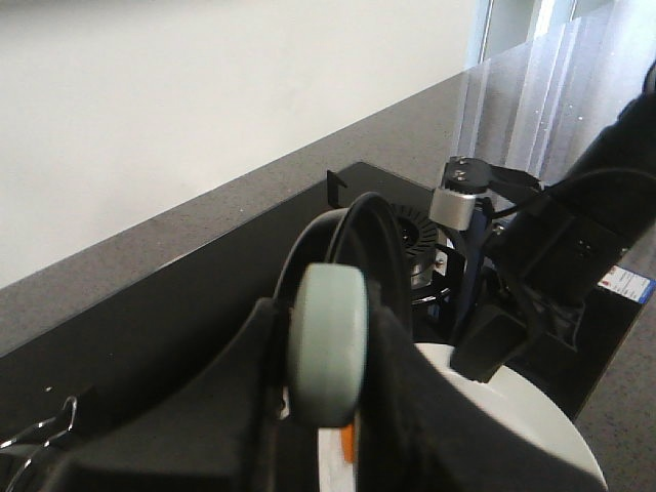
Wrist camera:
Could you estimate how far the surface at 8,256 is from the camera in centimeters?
54.3
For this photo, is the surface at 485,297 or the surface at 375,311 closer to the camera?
surface at 375,311
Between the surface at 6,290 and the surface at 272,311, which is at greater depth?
surface at 6,290
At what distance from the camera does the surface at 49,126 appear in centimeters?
51.8
